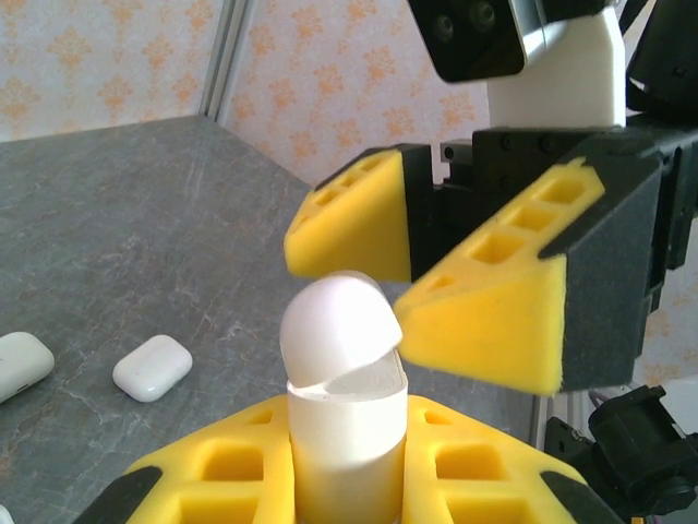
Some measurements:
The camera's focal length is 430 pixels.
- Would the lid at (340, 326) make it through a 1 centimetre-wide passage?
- No
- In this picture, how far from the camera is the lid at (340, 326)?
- Approximately 0.07 metres.
